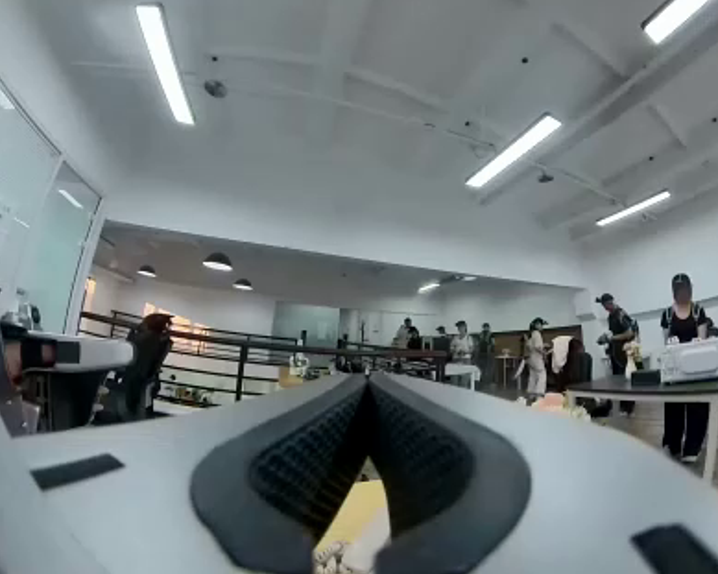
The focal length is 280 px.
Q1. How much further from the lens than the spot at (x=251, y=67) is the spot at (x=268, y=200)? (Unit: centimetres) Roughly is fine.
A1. About 103 cm

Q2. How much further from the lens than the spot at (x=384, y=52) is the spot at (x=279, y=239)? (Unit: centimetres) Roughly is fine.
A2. About 121 cm

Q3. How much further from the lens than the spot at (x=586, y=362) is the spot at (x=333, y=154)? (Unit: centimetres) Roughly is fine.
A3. About 167 cm

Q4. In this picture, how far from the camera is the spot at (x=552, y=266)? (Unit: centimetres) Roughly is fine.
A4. About 491 cm

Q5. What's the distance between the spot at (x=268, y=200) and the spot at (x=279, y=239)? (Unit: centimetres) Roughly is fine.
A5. About 59 cm

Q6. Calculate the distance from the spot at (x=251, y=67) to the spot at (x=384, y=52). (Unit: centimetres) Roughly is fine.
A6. About 158 cm

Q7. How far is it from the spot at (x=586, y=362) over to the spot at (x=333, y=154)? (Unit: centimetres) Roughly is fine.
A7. About 417 cm

